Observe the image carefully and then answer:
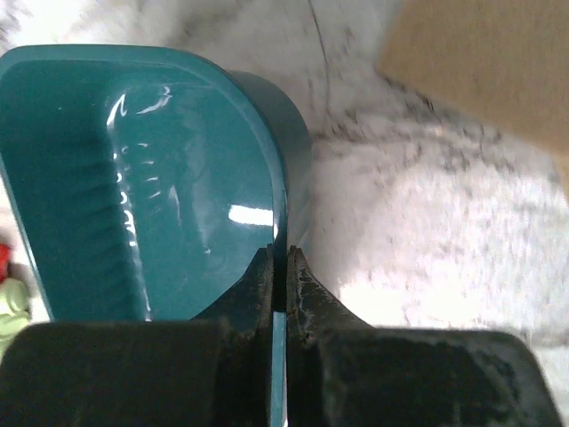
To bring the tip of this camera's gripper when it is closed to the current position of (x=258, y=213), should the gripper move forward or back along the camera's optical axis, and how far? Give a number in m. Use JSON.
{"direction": "forward", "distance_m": 0.063}

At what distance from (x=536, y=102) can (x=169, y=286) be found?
25.3 centimetres

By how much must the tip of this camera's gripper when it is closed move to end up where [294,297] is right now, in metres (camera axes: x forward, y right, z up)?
(-0.058, 0.008, -0.003)

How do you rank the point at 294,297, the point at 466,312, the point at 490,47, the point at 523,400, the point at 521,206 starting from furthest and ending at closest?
1. the point at 466,312
2. the point at 521,206
3. the point at 490,47
4. the point at 294,297
5. the point at 523,400

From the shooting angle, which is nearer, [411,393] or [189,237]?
[411,393]

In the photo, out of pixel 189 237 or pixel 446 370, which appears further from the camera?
pixel 189 237

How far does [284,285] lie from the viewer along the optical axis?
10.1 cm

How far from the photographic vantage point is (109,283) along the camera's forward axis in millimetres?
251

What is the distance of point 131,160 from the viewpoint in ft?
0.759

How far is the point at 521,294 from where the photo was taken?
8.18 inches

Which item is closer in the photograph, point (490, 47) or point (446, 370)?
point (446, 370)

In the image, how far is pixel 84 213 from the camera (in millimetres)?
227

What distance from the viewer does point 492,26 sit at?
167 millimetres

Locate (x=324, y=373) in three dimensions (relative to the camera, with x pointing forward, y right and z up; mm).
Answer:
(33, 4, -15)

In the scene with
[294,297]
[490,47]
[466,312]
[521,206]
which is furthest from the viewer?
[466,312]

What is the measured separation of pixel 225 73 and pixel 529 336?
0.756ft

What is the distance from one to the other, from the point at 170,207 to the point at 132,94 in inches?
2.91

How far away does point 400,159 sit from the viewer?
211mm

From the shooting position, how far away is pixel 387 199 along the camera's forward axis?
0.219 m

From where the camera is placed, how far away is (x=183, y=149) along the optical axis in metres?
0.215

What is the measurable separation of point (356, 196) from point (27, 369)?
0.682 ft

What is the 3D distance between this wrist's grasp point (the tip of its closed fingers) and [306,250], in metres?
0.100

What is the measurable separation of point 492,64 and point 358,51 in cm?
7.1

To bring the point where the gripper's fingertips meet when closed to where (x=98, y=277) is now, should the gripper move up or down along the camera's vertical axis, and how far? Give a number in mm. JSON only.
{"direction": "down", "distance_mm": 25}

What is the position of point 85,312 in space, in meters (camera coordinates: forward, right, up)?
(0.235, -0.136, -0.066)

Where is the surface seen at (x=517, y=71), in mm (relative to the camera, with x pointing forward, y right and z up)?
(167, 112, 70)

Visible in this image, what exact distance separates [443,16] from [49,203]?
24.1 cm
